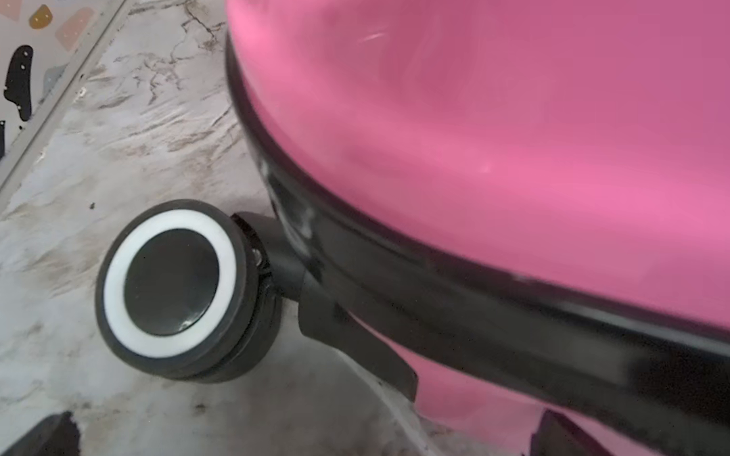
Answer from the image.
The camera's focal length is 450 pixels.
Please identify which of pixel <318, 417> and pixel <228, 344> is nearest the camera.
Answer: pixel <228, 344>
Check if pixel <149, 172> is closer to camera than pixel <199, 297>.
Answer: no
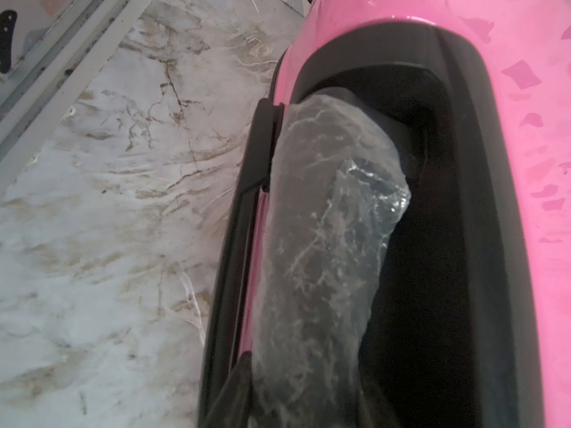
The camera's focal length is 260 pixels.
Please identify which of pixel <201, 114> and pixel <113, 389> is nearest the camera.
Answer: pixel <113, 389>
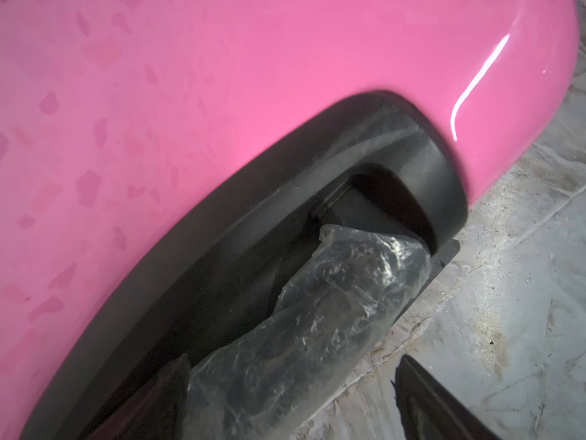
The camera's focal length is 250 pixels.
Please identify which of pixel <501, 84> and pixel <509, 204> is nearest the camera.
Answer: pixel <501, 84>
